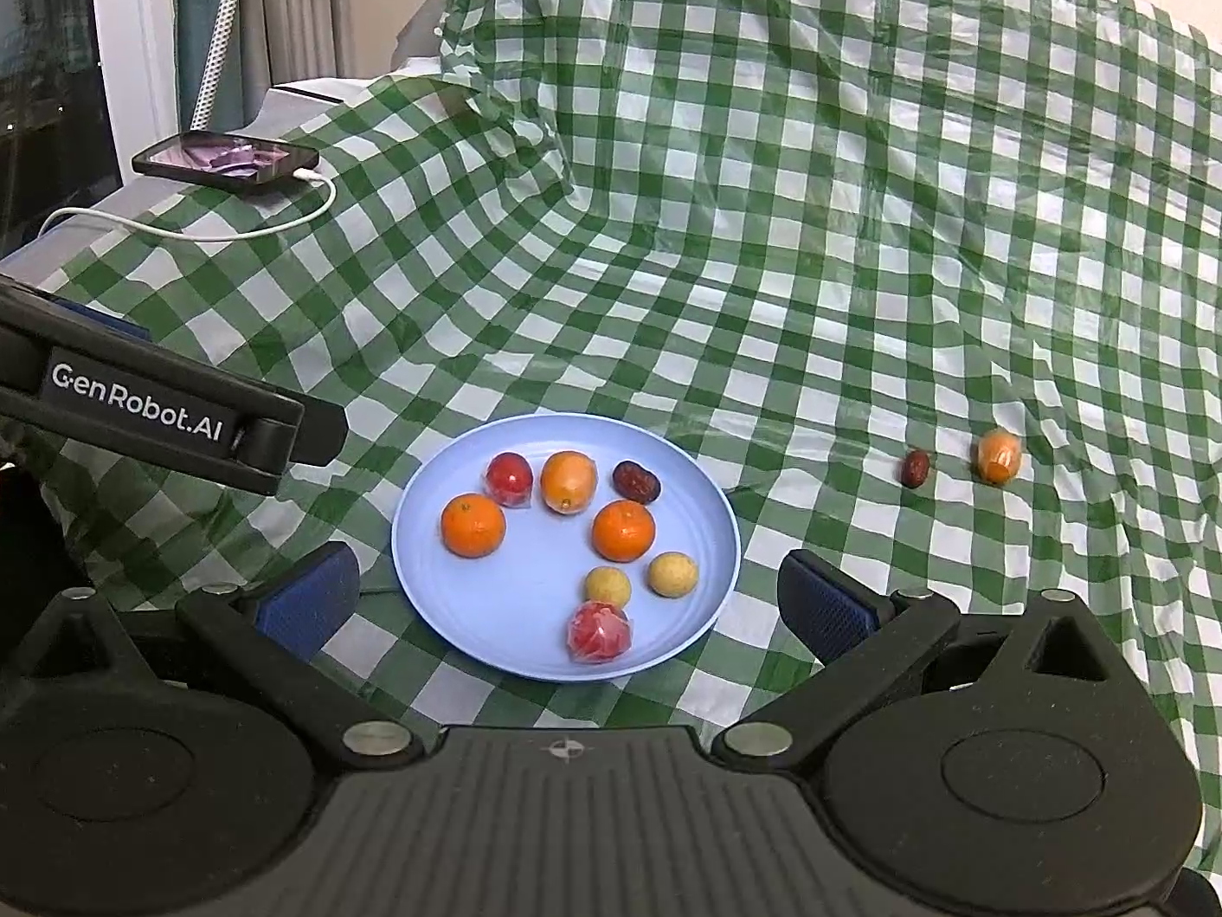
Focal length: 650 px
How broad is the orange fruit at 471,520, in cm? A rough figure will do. about 4 cm
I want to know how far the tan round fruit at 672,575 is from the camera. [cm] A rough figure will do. about 35 cm
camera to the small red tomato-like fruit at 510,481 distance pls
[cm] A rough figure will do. about 39 cm
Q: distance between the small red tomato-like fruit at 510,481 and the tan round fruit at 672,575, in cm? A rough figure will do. about 12 cm
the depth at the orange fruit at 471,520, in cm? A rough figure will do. about 36 cm
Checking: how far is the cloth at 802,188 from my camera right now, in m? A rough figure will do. about 0.64 m
